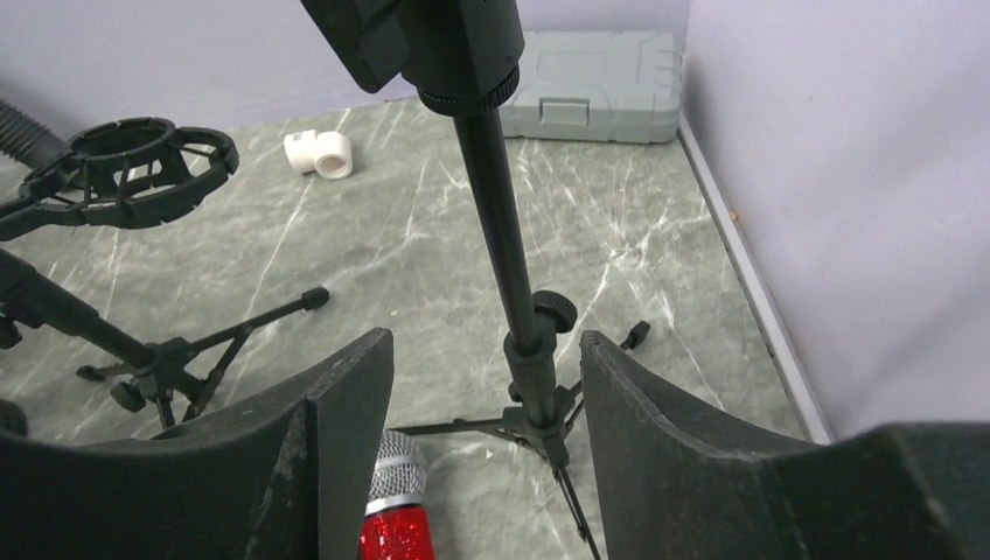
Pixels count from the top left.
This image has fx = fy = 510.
* **distance, fingertips to the stand near column 39, row 303:** 24.9 centimetres
